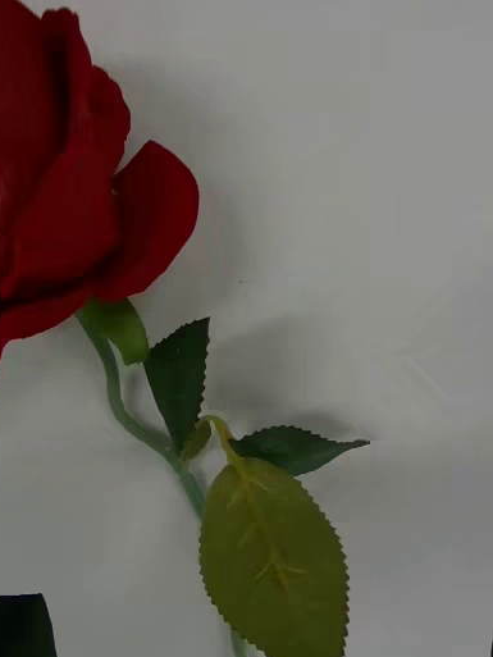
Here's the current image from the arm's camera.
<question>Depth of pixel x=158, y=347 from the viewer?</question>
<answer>17.4 centimetres.</answer>
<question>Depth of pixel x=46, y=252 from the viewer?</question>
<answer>11.8 centimetres.</answer>
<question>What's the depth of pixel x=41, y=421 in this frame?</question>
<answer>18.9 centimetres.</answer>
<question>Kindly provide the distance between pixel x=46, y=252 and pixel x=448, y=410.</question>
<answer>15.0 centimetres.</answer>
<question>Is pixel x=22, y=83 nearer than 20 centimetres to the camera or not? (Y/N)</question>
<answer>Y.</answer>
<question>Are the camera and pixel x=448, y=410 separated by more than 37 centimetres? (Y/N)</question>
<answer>N.</answer>
